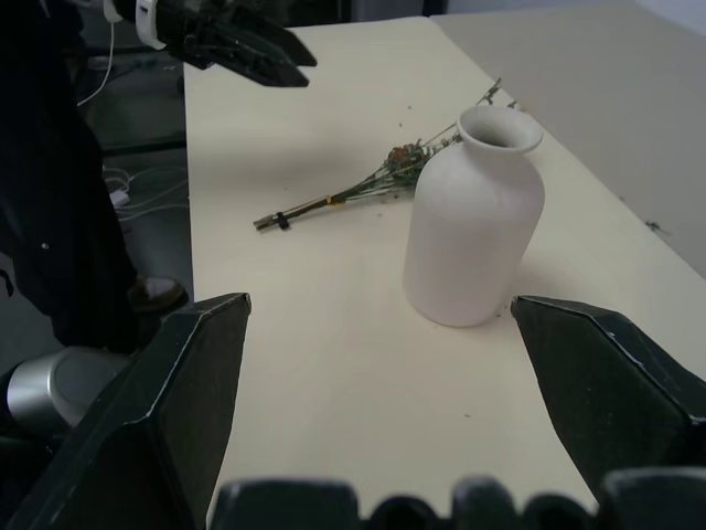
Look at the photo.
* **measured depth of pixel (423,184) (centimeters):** 26.7
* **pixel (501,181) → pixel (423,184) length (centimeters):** 4.8
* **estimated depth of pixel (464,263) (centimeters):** 26.6
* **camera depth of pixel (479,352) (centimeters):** 30.7
